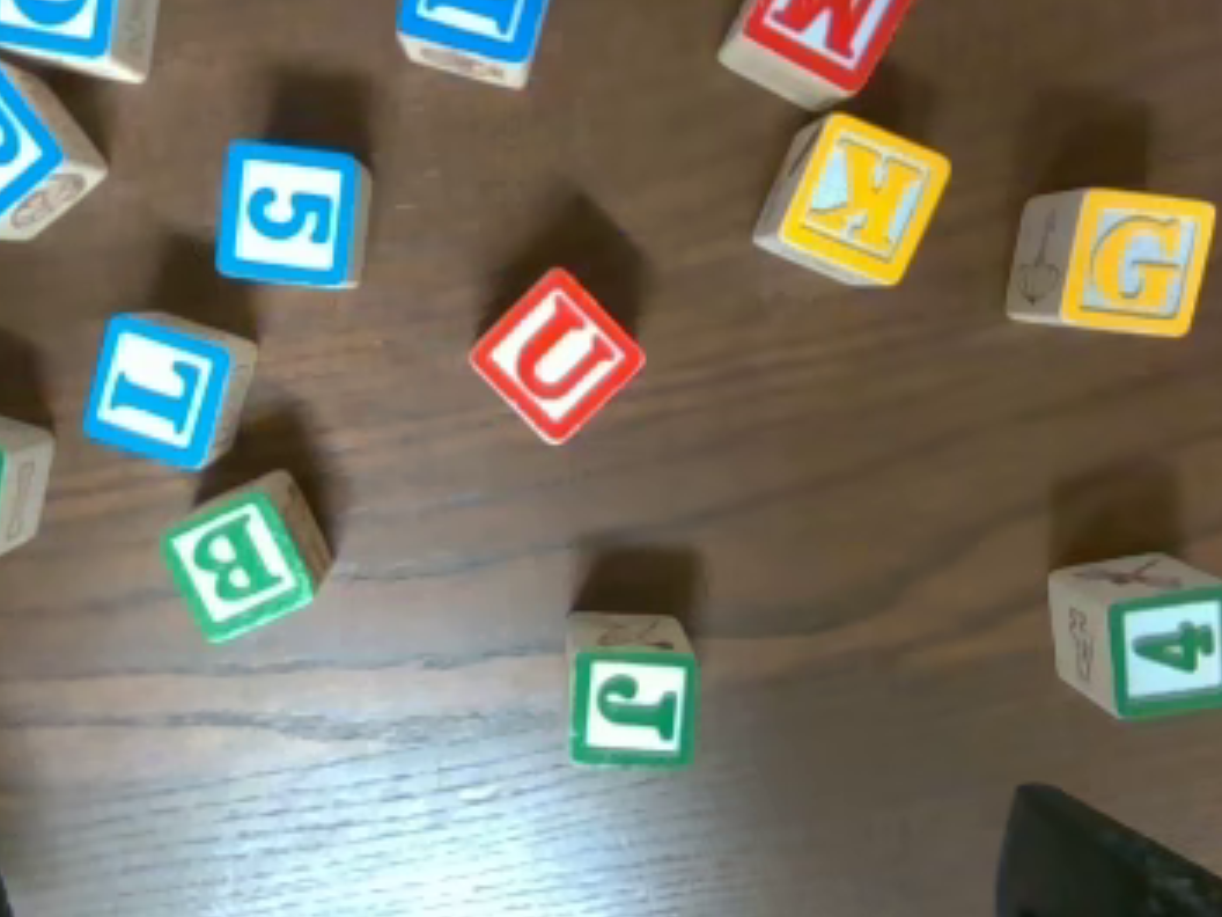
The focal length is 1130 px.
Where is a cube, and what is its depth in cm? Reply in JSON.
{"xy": [1147, 626], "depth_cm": 26.7}
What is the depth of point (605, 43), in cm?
27.6
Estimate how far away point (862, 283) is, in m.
0.266
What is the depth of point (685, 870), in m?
0.314
